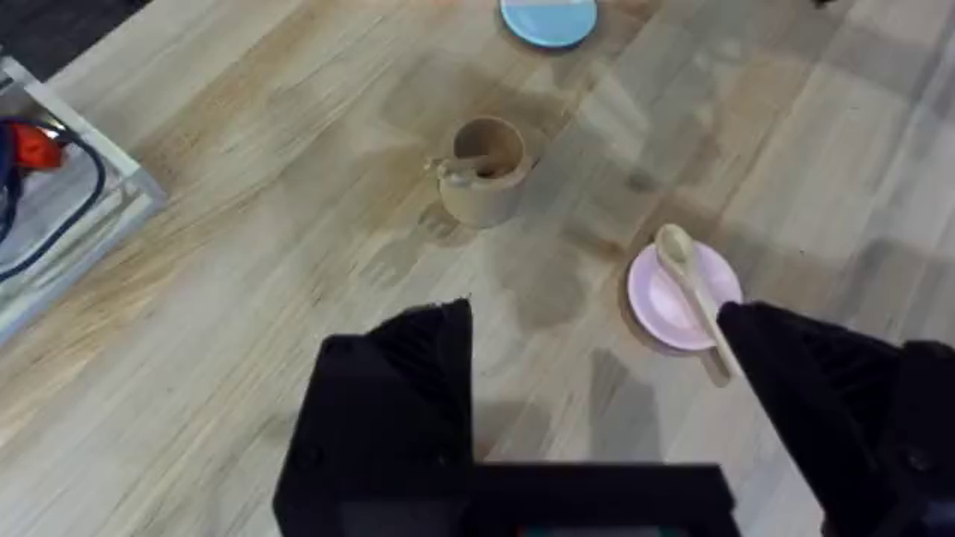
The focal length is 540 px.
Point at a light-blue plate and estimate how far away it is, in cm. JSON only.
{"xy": [552, 23], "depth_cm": 44.4}
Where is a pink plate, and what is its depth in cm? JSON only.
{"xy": [664, 313], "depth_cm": 37.0}
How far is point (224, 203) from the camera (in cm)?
37.2
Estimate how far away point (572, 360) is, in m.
0.358
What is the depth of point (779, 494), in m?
0.341
